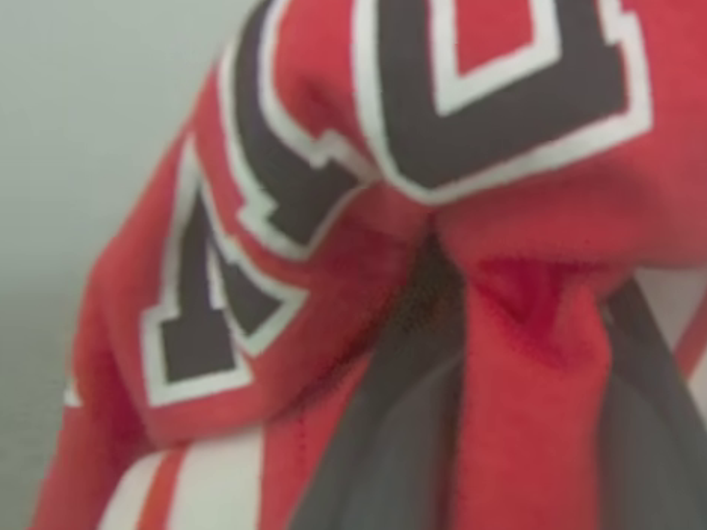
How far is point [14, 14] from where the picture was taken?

49.4 centimeters

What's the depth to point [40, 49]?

50.6 centimeters

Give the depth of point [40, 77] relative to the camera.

51.8 centimeters

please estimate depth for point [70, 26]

49.7 centimeters

